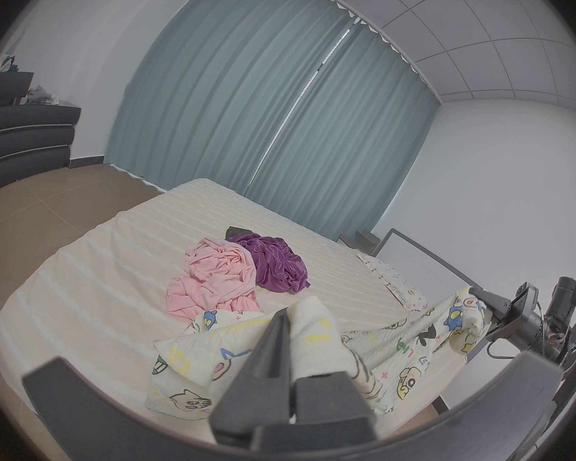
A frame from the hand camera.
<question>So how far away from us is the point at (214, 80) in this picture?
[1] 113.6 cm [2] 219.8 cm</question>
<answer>[1] 113.6 cm</answer>
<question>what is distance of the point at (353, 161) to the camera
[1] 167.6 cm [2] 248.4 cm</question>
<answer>[1] 167.6 cm</answer>
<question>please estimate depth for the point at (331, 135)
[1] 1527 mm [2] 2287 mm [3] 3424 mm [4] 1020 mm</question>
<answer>[1] 1527 mm</answer>
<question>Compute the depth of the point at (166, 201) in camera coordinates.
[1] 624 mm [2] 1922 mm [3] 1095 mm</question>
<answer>[1] 624 mm</answer>
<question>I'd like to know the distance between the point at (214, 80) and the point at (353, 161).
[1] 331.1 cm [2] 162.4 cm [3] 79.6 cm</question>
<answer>[2] 162.4 cm</answer>
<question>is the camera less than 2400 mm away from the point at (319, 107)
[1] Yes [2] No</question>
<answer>[1] Yes</answer>
